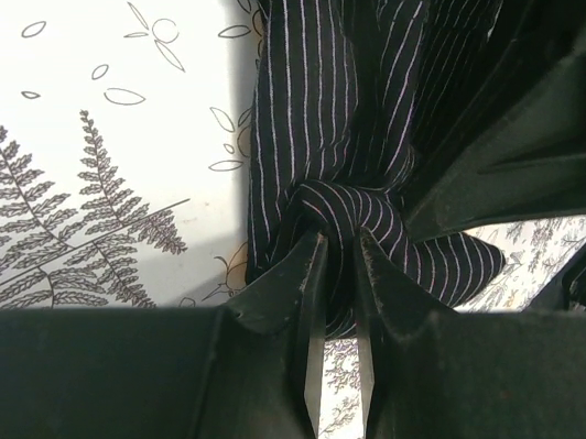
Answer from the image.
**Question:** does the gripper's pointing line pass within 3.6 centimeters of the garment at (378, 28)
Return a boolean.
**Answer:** False

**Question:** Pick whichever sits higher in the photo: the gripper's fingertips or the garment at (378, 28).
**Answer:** The garment at (378, 28).

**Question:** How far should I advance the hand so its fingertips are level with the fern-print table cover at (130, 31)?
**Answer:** 1.8 centimeters.

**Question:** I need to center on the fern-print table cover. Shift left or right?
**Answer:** Left.

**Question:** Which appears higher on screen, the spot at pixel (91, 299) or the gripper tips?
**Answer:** The gripper tips.

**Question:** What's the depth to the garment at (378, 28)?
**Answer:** 13.1 centimeters.

